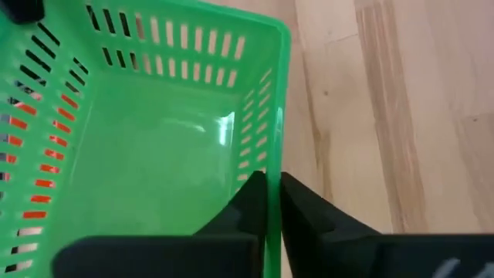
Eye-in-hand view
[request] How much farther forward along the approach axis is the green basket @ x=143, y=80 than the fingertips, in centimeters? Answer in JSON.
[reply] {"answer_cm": 8.6}
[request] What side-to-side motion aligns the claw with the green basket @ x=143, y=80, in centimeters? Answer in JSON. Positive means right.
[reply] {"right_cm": -8.6}
